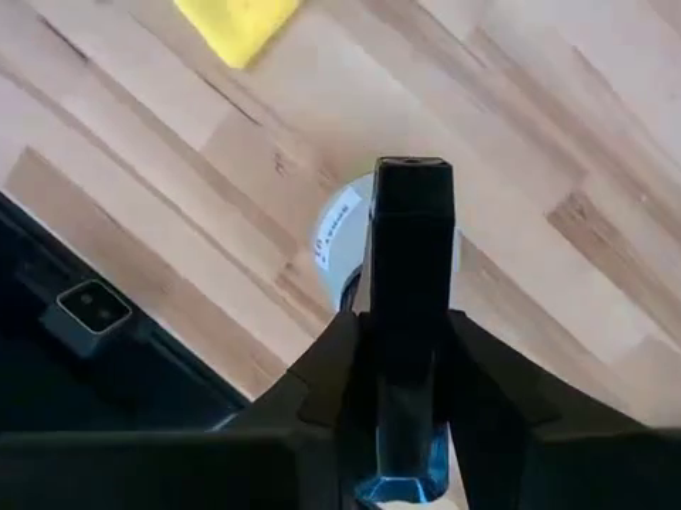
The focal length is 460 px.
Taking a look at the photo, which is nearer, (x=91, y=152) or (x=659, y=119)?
(x=659, y=119)

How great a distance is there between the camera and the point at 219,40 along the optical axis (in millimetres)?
300

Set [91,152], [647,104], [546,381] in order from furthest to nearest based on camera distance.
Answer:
[91,152], [647,104], [546,381]

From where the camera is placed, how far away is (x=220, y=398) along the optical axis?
39.3 centimetres

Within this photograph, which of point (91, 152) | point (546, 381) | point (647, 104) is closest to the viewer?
point (546, 381)

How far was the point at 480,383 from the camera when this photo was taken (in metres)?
0.073

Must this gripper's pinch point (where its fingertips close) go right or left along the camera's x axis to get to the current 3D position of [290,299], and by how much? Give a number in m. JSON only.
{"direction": "left", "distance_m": 0.054}

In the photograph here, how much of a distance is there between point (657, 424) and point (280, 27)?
0.393 metres

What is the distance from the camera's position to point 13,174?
1.203 feet

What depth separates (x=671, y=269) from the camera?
0.993 feet

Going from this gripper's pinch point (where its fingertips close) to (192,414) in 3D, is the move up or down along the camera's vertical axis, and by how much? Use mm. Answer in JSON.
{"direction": "down", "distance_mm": 118}

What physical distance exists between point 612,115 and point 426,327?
27.5cm

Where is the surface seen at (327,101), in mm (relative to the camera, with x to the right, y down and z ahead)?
(-9, -103, 311)

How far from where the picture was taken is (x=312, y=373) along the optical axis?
7.3 centimetres

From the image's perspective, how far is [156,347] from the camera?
389 millimetres

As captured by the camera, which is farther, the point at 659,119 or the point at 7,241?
the point at 7,241

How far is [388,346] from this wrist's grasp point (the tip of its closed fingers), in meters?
0.026

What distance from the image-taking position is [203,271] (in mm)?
362

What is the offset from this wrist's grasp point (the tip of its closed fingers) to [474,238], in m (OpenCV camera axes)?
(0.078, -0.031, 0.211)

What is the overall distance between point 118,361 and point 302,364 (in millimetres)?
378

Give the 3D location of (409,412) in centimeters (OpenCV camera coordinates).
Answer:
(1.3, 3.0, 8.8)

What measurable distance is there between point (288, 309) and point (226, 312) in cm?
5.1

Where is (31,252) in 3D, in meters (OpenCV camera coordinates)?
(-0.247, -0.002, 0.380)

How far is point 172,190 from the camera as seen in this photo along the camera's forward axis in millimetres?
347

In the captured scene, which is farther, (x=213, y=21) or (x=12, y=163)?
(x=12, y=163)

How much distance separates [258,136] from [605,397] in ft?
1.045
